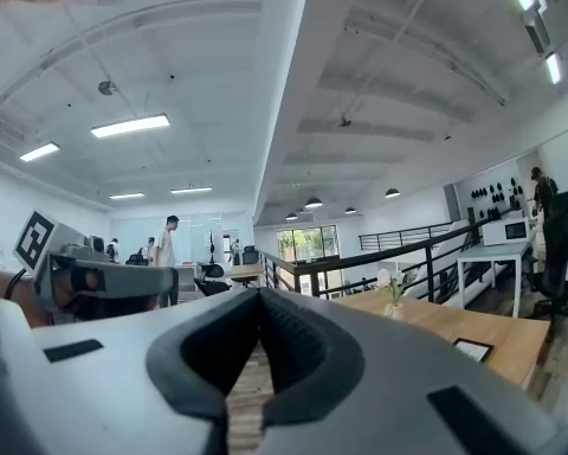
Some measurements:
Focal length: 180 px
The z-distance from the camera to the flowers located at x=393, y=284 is 74 cm.
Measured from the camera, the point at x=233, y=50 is 160 cm away.
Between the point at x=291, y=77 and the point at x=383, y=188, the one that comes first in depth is the point at x=291, y=77.
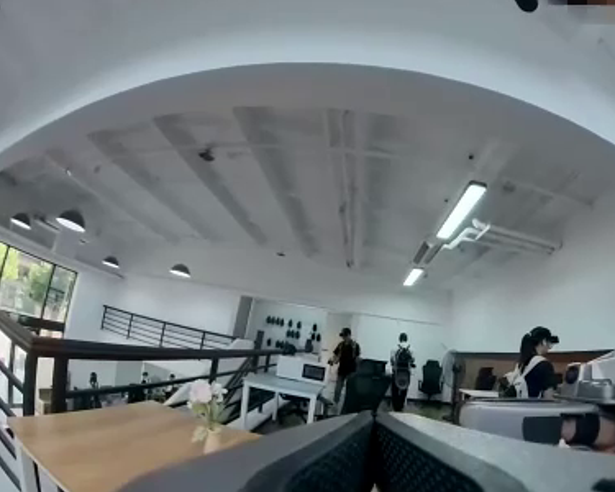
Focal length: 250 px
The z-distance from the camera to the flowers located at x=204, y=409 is 73 cm.
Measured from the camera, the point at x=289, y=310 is 639 cm away.
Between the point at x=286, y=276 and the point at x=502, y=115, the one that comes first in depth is the point at x=502, y=115.
